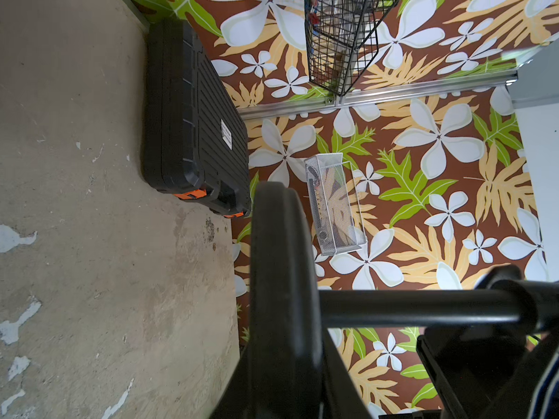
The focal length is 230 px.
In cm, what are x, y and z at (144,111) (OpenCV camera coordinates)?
(-21.5, -14.7, 38.7)

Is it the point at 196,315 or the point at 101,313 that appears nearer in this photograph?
the point at 101,313

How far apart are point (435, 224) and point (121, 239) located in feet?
2.605

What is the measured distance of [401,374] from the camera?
0.695m

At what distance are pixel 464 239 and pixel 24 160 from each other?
3.049ft

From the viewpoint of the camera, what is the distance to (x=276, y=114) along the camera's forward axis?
0.815m

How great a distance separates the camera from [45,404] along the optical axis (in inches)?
8.80

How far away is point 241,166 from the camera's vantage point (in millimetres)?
637

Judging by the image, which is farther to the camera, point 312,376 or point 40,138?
point 40,138

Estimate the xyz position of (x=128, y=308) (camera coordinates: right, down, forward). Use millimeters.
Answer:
(-197, 122, 322)

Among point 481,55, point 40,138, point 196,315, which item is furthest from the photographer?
point 481,55

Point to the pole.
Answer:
(413, 308)

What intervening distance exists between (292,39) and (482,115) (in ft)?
2.160

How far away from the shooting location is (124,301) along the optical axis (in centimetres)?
31.7

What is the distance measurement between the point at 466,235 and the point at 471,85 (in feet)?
1.486

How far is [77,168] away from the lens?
0.883 ft

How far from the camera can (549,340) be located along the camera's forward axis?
0.103 metres

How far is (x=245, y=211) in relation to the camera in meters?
0.655
